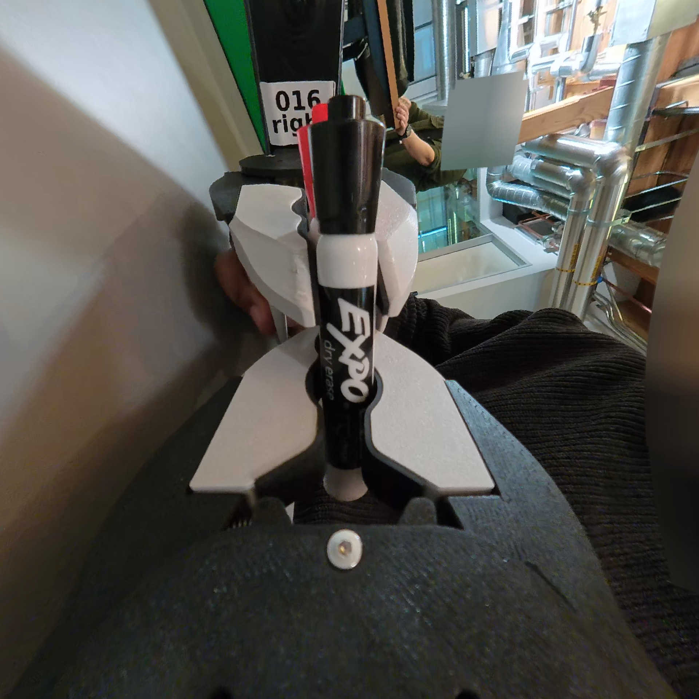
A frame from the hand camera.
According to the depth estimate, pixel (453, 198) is 496 cm from the camera.
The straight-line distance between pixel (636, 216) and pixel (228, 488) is 354 cm.
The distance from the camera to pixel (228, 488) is 6 cm.
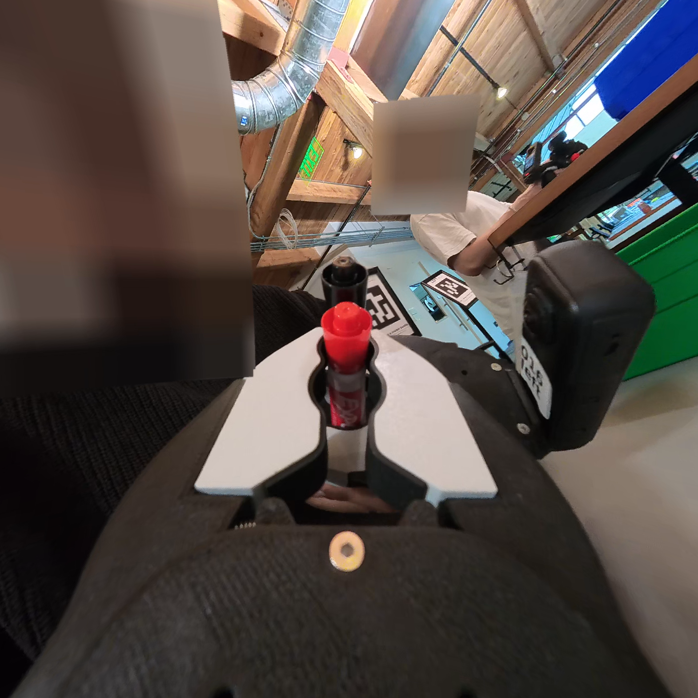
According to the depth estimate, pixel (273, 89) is 179 cm from the camera.
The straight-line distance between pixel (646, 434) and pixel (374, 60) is 275 cm.
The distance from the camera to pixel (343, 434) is 15 cm.
